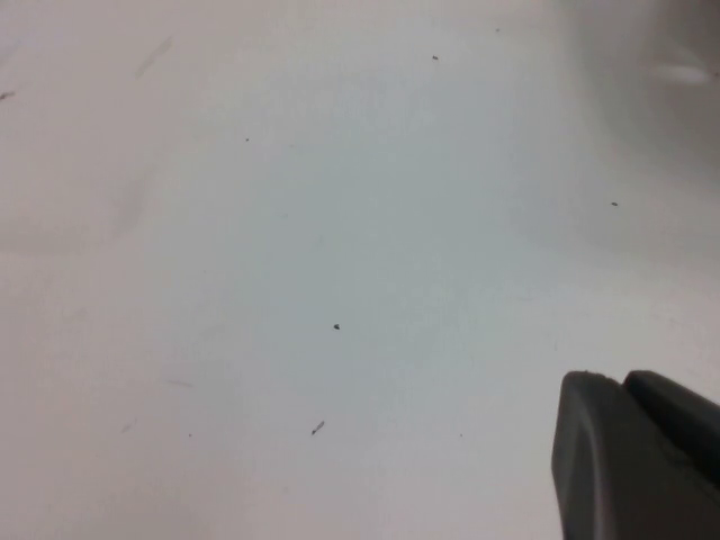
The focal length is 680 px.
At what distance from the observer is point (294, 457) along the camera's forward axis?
241 millimetres

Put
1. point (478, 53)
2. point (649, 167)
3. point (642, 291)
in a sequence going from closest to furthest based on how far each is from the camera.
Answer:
point (642, 291), point (649, 167), point (478, 53)

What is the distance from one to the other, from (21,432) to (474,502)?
16.1cm

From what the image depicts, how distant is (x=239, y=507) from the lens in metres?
0.227

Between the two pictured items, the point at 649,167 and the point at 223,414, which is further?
the point at 649,167

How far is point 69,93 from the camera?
0.424 metres

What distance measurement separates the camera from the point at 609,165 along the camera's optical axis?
0.382 metres

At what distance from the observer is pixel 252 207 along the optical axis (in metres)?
0.346

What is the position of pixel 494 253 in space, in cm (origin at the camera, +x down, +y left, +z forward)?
(-1.5, -6.6, 32.4)

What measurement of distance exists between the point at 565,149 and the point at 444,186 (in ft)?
0.269

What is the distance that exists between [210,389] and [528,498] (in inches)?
4.80

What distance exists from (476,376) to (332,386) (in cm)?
5.7

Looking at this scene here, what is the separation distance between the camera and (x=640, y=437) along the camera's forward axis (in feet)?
0.283

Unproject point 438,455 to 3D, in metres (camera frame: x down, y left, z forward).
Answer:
(0.060, -0.029, 0.243)

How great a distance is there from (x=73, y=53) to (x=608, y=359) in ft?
1.290

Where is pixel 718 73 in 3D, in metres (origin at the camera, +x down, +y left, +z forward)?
(-0.145, -0.247, 0.469)

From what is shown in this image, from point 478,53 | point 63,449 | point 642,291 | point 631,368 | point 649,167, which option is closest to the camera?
point 63,449

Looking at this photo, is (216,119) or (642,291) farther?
(216,119)

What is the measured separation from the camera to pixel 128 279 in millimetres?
306

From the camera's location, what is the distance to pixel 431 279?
0.310 meters

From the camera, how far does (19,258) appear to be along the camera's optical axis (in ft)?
1.030

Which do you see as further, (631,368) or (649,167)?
(649,167)

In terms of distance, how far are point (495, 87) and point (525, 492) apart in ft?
0.963
